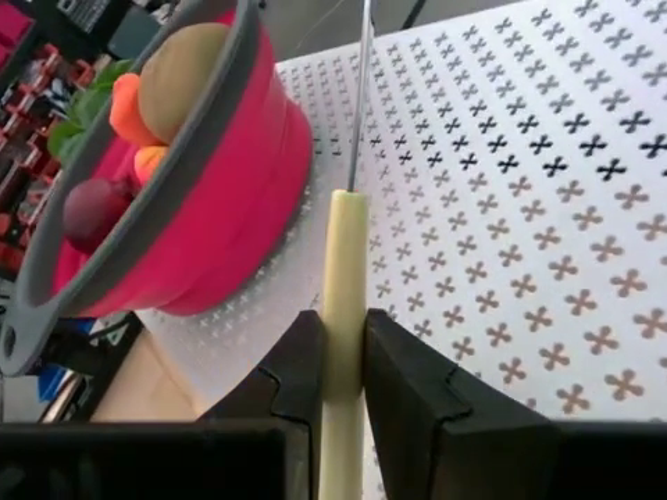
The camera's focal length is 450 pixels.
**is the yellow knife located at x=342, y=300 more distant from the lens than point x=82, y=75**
no

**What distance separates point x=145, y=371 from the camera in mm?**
545

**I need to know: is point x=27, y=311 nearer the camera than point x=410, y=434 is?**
no

